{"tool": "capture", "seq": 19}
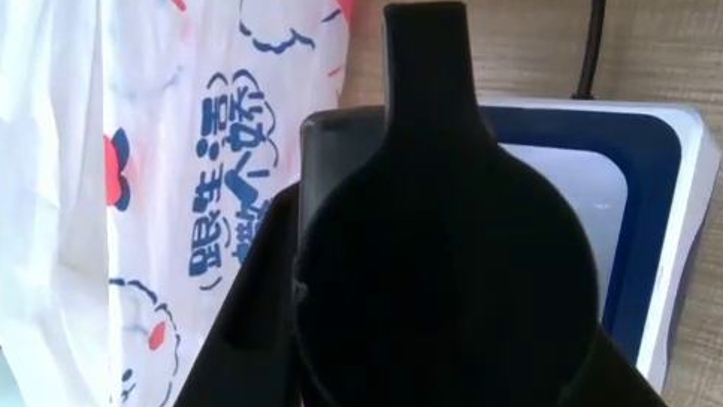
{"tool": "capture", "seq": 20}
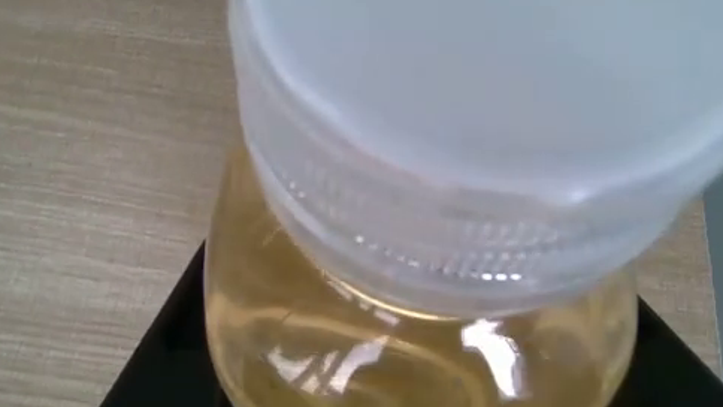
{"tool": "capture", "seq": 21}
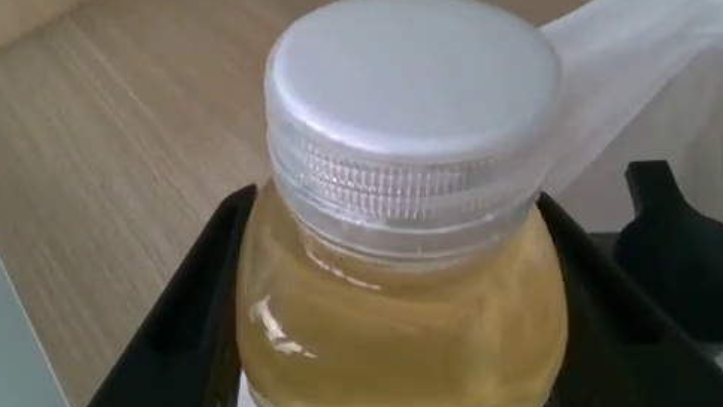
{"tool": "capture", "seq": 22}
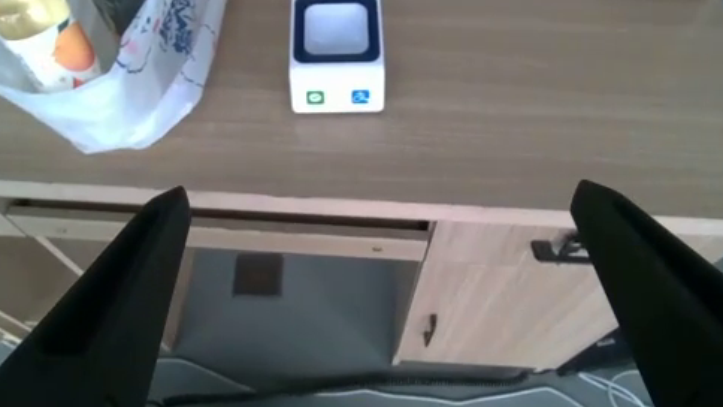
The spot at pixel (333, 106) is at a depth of 50.5 cm.
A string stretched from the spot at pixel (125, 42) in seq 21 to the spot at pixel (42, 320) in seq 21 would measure 24.7 cm.
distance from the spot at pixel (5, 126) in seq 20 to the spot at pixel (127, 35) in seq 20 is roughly 7.5 cm
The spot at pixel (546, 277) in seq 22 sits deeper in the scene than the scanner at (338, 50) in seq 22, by 14.5 cm.
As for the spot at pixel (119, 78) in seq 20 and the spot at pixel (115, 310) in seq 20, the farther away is the spot at pixel (119, 78) in seq 20.
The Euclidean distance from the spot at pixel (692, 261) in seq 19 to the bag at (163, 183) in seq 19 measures 20.8 cm.
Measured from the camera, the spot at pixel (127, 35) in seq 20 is 25.3 cm away.
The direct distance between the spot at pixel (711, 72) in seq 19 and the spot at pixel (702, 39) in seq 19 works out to 1.3 cm.
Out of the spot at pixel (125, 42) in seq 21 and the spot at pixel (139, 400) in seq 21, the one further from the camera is the spot at pixel (125, 42) in seq 21.
